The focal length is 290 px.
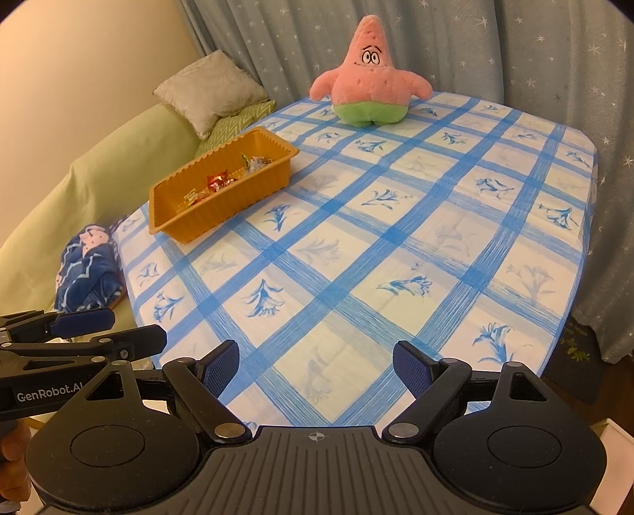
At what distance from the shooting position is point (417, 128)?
536mm

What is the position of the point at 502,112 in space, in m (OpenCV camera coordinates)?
(0.443, -0.385, 0.525)

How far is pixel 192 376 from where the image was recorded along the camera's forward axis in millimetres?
80

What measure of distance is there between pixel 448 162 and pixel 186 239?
1.513ft

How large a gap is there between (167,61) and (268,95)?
28.45 inches

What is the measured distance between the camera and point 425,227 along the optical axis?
362mm

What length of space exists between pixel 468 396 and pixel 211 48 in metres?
1.876

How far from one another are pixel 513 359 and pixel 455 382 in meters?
0.213

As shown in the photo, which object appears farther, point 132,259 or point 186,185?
point 186,185

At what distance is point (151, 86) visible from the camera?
1.249 m

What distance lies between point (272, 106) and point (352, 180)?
94.3 centimetres

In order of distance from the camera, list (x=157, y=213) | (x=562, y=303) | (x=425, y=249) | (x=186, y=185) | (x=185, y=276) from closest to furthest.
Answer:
(x=562, y=303), (x=425, y=249), (x=185, y=276), (x=157, y=213), (x=186, y=185)

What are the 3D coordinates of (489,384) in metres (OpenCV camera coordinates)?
(0.056, 0.035, 0.079)

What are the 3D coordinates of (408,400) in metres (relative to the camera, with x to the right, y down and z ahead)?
(0.081, 0.111, 0.237)

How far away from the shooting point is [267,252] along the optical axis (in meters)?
0.410

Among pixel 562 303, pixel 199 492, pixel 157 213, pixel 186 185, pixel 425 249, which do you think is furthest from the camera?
pixel 186 185

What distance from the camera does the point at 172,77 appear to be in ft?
3.695

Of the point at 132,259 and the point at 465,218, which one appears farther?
the point at 132,259

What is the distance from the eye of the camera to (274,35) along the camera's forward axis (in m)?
1.001

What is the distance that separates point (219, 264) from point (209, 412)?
1.254 feet

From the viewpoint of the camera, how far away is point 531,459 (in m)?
0.039

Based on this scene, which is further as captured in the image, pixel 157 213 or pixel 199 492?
pixel 157 213

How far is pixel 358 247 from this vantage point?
37.2 cm
